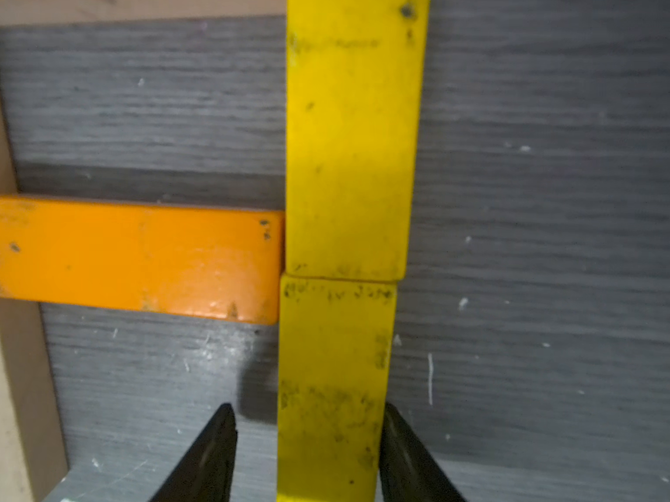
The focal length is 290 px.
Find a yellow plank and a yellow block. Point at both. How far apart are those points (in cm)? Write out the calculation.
Yellow plank: pixel (357, 29), depth: about 5.9 cm
Yellow block: pixel (336, 315), depth: about 7.2 cm
Gap across the image: about 5.7 cm
Depth gap = 7.2 - 5.9 = 1.3 cm
Straight-line distance = sqrt(gap across the image^2 + depth gap^2) = sqrt(5.7^2 + 1.3^2) = 5.8 cm
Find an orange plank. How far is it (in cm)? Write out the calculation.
Pixel: (135, 257)
Edge pixels: (123, 309), (129, 203)
Size in the image = sqrt((129 - 123)^2 + (309 - 203)^2) = 106 px
Physical size: about 2.9 cm
Depth = focal length * physical size / size in the image = 290 * 2.9 / 106 = 7.9 cm
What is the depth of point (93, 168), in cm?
8.9
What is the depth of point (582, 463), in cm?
8.8
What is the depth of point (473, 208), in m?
0.078
